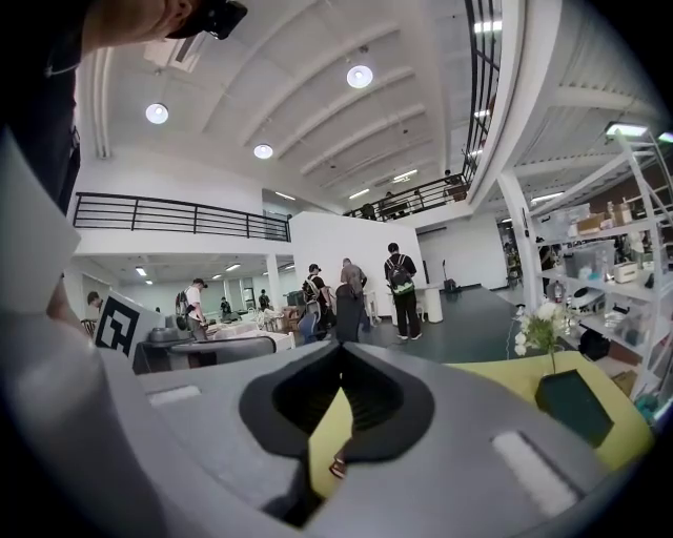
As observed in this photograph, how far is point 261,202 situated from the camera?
487.4 cm

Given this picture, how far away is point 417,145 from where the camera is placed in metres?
5.348

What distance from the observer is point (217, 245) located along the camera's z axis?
3.404 metres

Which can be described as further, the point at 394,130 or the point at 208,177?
the point at 394,130

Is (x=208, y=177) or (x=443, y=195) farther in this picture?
(x=443, y=195)

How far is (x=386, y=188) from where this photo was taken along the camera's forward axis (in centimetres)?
773.5

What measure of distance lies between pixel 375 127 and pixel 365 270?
4899 mm

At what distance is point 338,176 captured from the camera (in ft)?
22.954

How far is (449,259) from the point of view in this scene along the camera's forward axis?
4976 mm

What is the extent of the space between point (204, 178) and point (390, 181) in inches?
300.31

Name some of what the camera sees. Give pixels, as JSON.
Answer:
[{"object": "dark green book", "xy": [573, 405]}]

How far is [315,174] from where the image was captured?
6691 mm

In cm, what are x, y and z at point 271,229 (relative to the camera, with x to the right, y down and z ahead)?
(-228.5, -115.0, 499.2)

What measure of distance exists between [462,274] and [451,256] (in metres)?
0.737

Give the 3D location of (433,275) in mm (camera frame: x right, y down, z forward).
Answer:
(3409, 433, 5305)

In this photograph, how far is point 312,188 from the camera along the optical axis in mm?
6900

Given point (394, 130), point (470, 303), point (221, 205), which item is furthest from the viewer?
point (394, 130)

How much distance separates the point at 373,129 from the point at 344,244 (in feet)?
13.920
